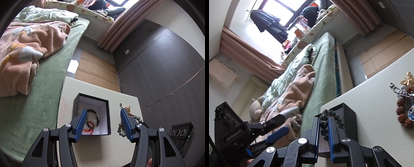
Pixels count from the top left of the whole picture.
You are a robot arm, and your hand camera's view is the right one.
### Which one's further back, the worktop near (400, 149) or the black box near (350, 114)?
The black box.

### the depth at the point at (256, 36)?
214.7cm.

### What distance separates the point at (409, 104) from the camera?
13.2cm.

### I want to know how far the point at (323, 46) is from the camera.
102.0cm.

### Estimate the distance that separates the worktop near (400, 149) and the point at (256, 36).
285.7cm.

